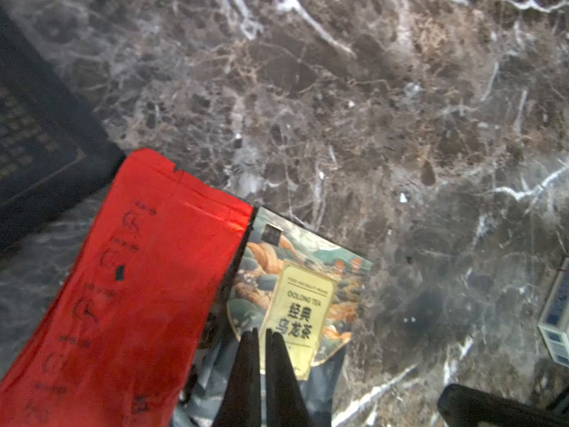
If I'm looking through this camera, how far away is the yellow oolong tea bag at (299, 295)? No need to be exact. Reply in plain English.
From where the picture was taken, the yellow oolong tea bag at (299, 295) is about 122 mm away.
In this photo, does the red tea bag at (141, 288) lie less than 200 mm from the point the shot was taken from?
Yes.
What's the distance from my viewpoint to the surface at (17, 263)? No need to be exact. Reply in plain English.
From where the picture was taken, the surface at (17, 263) is about 75 mm away.
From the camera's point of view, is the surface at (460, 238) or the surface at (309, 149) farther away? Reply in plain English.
Of the surface at (309, 149) and the surface at (460, 238), the more remote from the camera is the surface at (460, 238).
